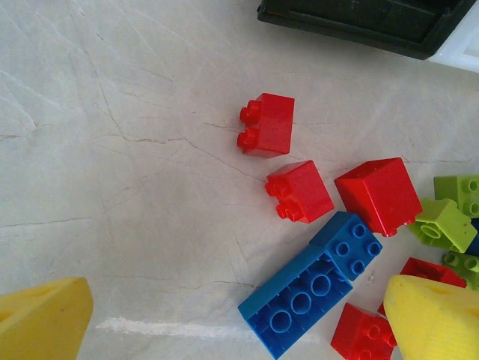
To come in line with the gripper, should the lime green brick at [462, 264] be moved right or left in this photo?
Left
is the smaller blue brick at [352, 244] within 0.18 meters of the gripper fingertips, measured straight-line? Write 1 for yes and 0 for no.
1
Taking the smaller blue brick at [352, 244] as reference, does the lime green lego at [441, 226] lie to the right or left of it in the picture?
Right
